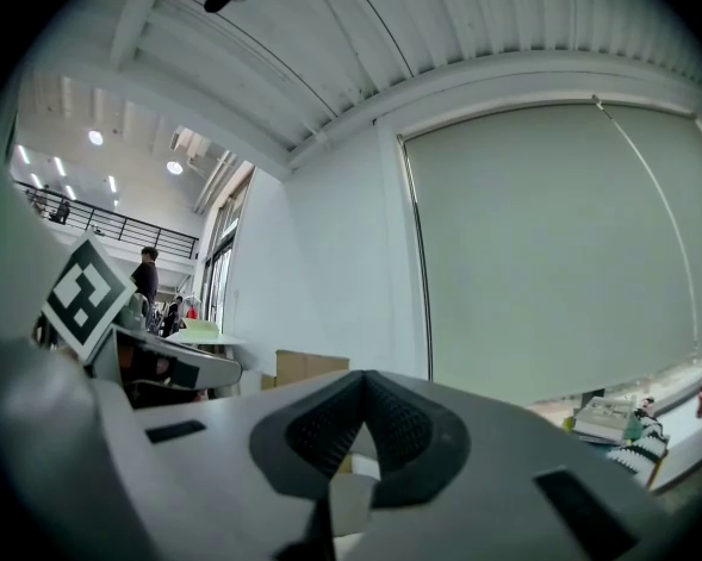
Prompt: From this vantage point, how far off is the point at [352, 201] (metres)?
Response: It's roughly 1.499 m from the lens.

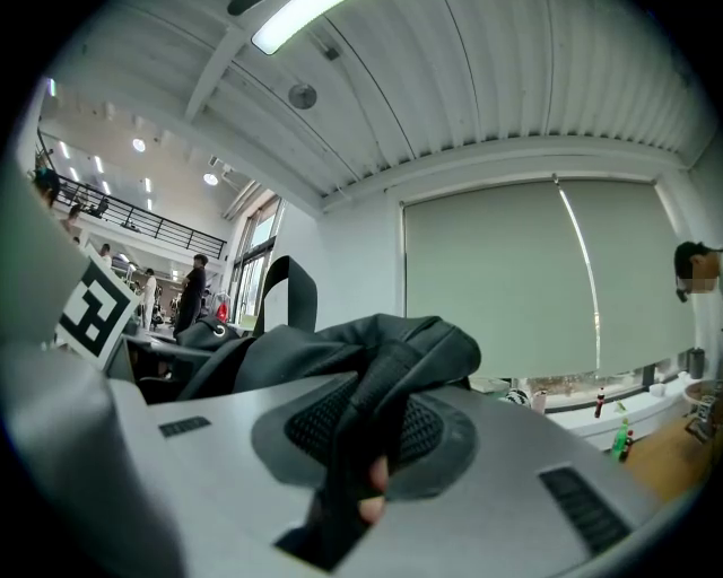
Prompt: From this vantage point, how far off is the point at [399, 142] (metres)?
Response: It's roughly 1.866 m from the lens.

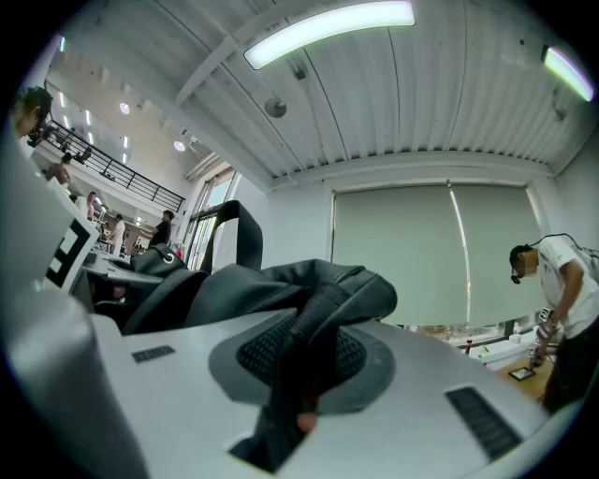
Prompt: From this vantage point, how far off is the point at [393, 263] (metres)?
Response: It's roughly 2.059 m from the lens.

